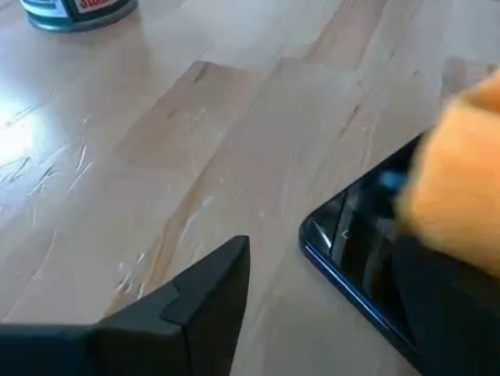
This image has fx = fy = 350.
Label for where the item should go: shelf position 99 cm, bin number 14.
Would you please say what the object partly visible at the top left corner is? It appears to be the bottom of a can or similar round container with a dark green rim.
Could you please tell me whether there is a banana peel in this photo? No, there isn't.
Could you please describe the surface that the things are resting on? They are resting on a light wooden surface with scratches and visible grain.
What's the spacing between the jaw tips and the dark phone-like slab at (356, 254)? 2.7cm
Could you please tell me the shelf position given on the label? The shelf position given is 99 cm.
